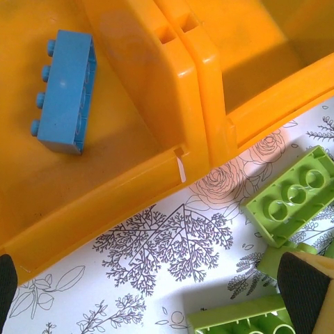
The gap between the jaw tips and the orange bin located at (124, 201) is about 45 mm.
